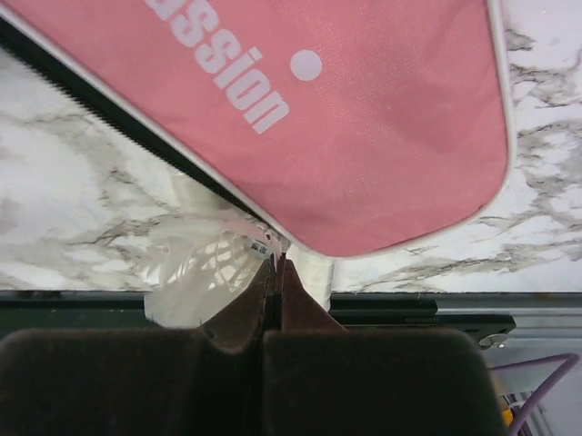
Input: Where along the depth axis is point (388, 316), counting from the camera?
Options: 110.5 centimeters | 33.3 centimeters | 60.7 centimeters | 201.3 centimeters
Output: 33.3 centimeters
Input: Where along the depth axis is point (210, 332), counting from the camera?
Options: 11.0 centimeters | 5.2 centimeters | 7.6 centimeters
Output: 7.6 centimeters
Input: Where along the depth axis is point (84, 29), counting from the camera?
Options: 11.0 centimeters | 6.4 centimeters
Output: 11.0 centimeters
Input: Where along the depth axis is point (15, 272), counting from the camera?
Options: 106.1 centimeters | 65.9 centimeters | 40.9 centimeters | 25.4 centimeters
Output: 25.4 centimeters
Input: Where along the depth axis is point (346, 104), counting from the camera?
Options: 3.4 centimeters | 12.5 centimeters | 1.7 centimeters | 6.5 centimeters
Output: 12.5 centimeters
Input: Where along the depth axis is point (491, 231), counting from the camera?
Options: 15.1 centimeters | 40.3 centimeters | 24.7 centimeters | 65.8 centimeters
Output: 24.7 centimeters
